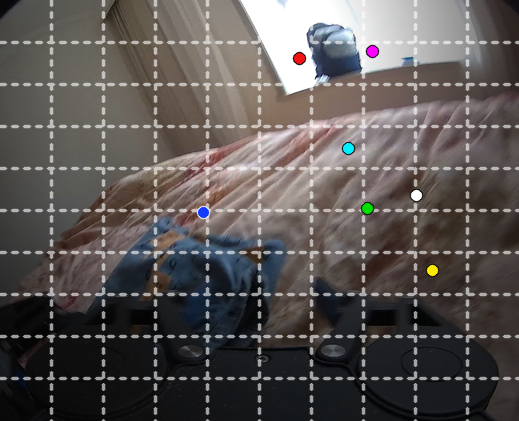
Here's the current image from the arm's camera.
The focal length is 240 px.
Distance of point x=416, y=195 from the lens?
19 centimetres

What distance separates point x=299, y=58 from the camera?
163 centimetres

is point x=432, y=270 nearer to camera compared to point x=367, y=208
yes

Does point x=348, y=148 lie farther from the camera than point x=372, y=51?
no

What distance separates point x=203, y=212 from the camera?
38 centimetres

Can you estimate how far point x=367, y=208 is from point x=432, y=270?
9 centimetres

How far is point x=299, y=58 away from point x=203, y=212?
187 centimetres

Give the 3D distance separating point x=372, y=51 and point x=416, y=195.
205 centimetres

